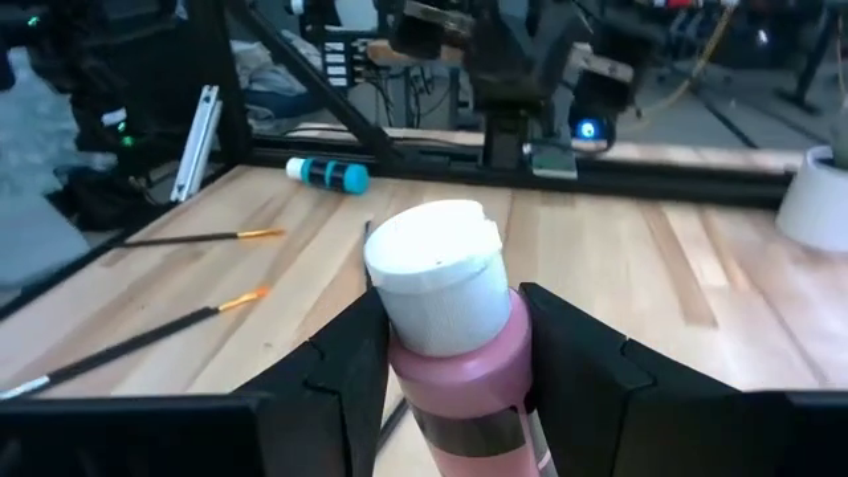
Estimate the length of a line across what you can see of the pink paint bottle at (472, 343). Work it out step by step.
Actual size ≈ 2.9 cm
Endpoints: (391, 363), (530, 329)
Apparent size = √((530 - 391)² + (363 - 329)²) = 143 px
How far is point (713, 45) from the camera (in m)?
3.812
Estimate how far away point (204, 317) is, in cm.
33.4
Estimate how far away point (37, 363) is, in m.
0.299
